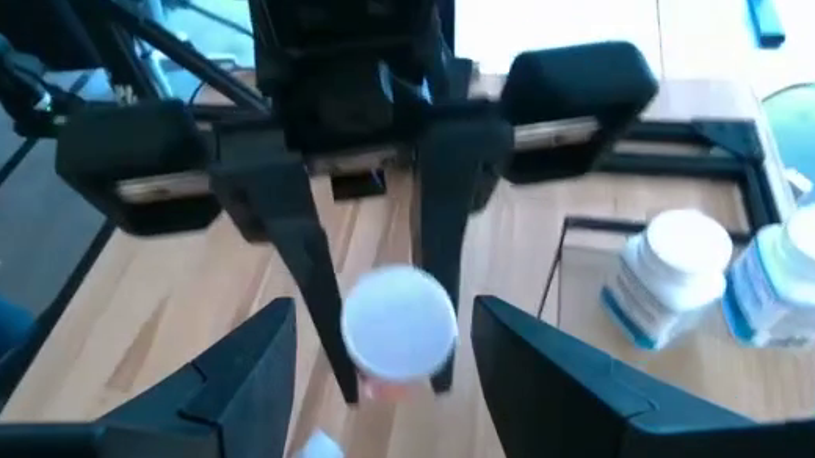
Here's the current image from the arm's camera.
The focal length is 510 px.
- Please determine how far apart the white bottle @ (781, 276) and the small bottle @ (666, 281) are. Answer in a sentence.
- In the real scene, the white bottle @ (781, 276) and the small bottle @ (666, 281) are separated by 5.6 centimeters, point to point.
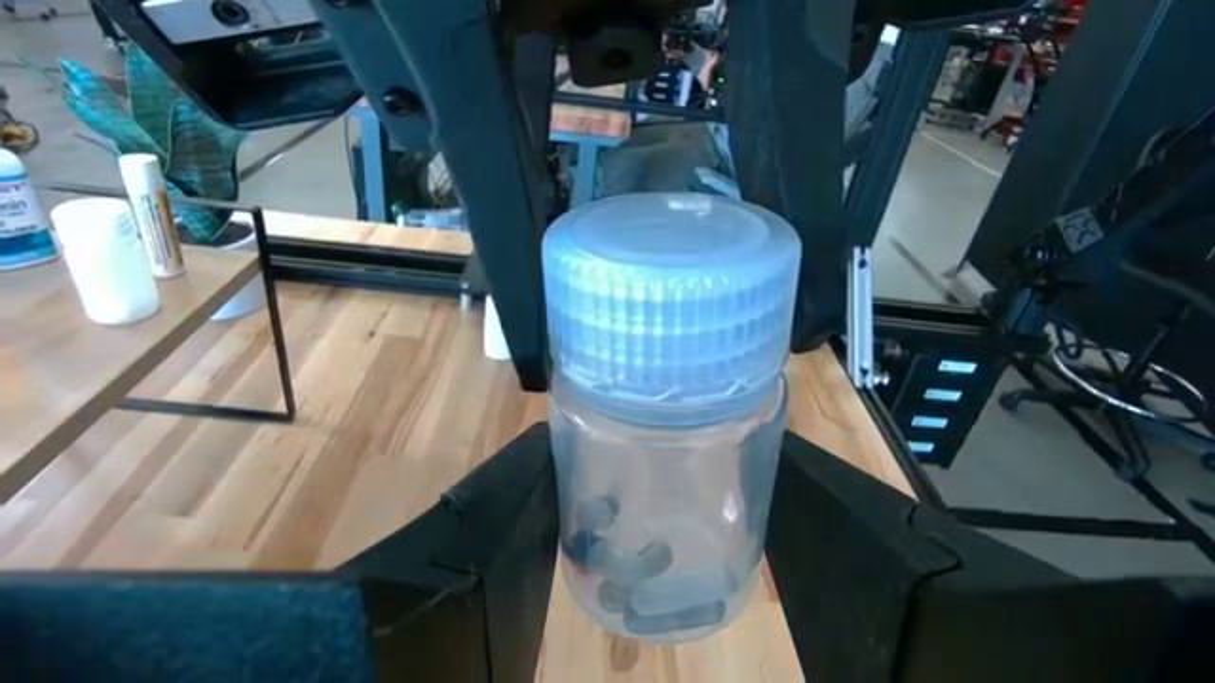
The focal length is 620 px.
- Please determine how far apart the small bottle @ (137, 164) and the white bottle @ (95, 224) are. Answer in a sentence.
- In the real scene, the small bottle @ (137, 164) and the white bottle @ (95, 224) are separated by 5.5 centimeters, point to point.
